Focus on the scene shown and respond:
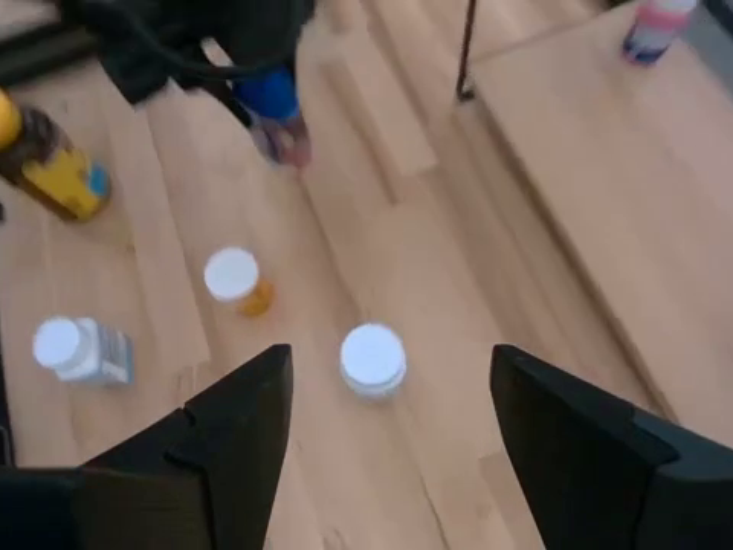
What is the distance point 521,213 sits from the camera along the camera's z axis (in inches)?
18.94

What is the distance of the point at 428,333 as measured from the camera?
0.446 meters

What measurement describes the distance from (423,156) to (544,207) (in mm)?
135

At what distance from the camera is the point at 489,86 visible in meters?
0.481

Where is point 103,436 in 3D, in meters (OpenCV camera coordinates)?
(-0.236, 0.144, 0.433)

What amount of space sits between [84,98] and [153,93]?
0.329 meters

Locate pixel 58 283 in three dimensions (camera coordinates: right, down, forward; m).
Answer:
(-0.313, 0.009, 0.491)

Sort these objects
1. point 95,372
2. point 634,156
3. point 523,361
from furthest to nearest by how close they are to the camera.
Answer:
point 634,156 > point 95,372 > point 523,361

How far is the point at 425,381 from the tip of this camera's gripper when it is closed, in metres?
0.333

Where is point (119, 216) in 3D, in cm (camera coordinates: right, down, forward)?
(-26.0, -6.2, 51.4)

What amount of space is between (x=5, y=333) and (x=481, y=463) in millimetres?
467

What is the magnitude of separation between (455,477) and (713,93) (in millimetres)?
411

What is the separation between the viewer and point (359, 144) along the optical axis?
0.523m

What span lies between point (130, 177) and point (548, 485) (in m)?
0.550

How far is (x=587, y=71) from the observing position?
0.478 meters

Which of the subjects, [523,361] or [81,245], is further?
[81,245]

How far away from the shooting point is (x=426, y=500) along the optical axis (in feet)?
1.303

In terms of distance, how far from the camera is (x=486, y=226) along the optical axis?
1.570ft

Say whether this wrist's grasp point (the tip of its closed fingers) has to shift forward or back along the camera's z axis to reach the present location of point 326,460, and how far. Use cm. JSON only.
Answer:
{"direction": "forward", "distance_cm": 30.4}

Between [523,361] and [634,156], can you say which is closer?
[523,361]

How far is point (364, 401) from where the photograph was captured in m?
0.428

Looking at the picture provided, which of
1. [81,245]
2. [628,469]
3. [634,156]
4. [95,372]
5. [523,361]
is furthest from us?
[81,245]

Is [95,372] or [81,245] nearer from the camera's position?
[95,372]

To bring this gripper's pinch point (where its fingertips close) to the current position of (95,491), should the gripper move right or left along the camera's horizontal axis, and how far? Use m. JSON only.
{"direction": "left", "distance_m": 0.027}

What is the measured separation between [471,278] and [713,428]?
21.2 cm

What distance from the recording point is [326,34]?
581 mm

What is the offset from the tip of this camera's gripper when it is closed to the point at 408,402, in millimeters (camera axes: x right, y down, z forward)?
(29, 90, 316)
